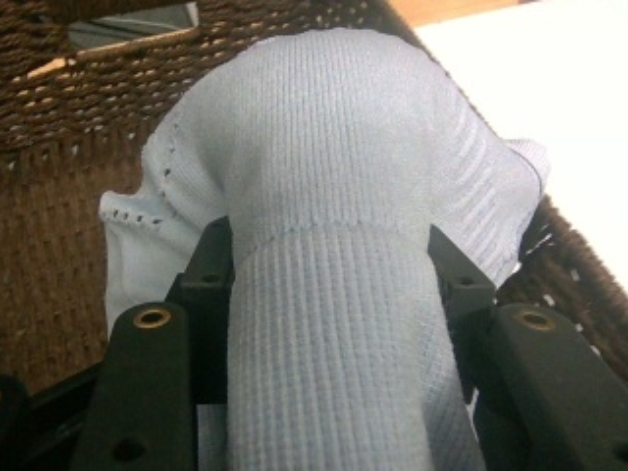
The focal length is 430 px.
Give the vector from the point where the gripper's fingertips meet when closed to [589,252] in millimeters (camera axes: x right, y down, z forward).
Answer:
(100, -2, 50)

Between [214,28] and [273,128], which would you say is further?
[214,28]

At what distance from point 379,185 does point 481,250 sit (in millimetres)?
56

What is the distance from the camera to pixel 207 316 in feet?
0.251

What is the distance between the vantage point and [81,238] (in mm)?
266

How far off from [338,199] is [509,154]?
0.083m

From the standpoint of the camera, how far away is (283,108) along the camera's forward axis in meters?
0.085

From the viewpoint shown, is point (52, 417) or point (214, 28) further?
point (214, 28)

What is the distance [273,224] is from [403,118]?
3.8 centimetres

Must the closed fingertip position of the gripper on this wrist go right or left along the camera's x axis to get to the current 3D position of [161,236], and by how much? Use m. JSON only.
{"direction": "left", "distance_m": 0.046}

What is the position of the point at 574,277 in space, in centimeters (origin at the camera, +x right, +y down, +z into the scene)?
(9.8, 1.6, 16.9)

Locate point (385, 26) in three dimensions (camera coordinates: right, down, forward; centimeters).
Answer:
(3.8, -11.3, 23.3)

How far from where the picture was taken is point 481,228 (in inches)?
4.69

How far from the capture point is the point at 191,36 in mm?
281

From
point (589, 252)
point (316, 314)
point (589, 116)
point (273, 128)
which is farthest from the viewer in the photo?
point (589, 116)

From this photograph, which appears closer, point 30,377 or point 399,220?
point 399,220

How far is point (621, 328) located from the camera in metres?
0.157

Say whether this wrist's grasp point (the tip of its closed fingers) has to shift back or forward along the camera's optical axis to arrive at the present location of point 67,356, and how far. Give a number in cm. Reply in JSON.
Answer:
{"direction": "forward", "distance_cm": 11.6}

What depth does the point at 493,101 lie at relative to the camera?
1.232ft

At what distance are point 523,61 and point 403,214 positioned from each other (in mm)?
405

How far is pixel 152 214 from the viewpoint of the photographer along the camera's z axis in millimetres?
129

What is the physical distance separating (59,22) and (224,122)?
0.711ft

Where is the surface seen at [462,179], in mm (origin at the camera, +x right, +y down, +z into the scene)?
(37, -14, 111)

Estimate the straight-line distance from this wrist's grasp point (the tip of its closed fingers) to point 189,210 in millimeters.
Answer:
39

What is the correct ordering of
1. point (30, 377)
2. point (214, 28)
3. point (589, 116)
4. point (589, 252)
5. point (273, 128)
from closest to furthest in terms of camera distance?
point (273, 128)
point (589, 252)
point (30, 377)
point (214, 28)
point (589, 116)

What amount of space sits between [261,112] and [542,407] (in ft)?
0.226

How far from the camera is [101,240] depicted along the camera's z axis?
26.7 cm
